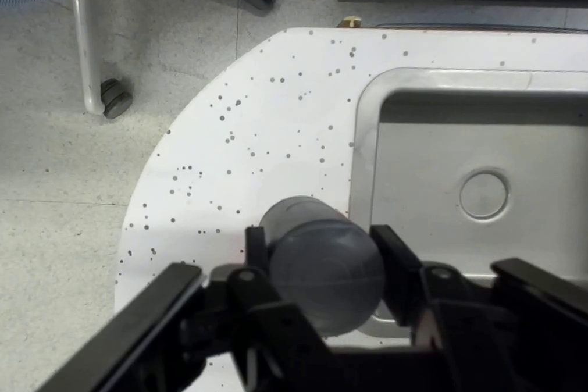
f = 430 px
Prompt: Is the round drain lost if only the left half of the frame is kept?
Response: yes

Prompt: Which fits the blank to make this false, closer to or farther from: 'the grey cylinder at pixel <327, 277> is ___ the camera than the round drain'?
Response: farther from

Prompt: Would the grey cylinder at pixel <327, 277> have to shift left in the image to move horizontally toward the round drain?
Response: no

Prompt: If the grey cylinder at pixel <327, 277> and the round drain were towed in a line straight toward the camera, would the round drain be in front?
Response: no

